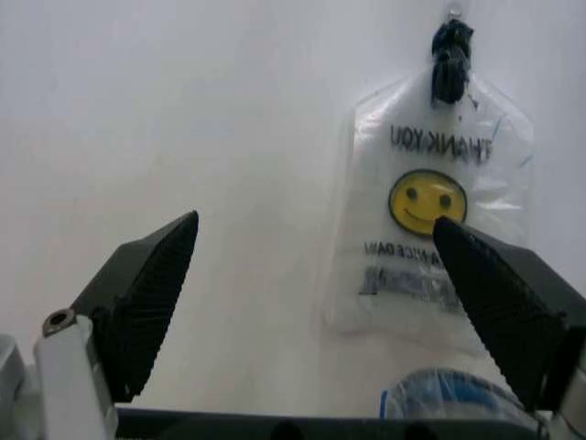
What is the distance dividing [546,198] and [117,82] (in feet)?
2.485

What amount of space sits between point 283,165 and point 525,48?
0.425 meters

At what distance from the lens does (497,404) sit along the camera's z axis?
0.404m

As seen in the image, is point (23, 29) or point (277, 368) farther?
point (277, 368)

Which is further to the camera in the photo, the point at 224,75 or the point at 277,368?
the point at 277,368

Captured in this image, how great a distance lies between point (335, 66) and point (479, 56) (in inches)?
9.44

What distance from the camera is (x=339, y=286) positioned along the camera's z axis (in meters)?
0.529

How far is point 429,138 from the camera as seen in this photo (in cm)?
49.6

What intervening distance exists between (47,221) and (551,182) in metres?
0.887

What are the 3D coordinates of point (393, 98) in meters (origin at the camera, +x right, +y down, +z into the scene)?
(0.160, -0.145, 0.467)

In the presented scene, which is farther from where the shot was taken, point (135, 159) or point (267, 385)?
point (267, 385)

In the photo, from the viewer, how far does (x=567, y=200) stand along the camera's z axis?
0.556 m

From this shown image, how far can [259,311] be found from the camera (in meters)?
0.553

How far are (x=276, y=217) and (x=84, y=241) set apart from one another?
327 mm

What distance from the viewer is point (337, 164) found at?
50.6cm

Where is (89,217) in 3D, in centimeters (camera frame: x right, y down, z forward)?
(-33.7, -0.6, 49.1)

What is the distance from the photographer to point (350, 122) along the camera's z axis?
487mm

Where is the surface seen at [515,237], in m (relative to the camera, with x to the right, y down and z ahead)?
(0.373, 0.020, 0.495)

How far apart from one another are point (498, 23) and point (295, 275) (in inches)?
18.03

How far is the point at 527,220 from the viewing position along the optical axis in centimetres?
55.7

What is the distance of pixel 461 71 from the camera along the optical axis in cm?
45.7
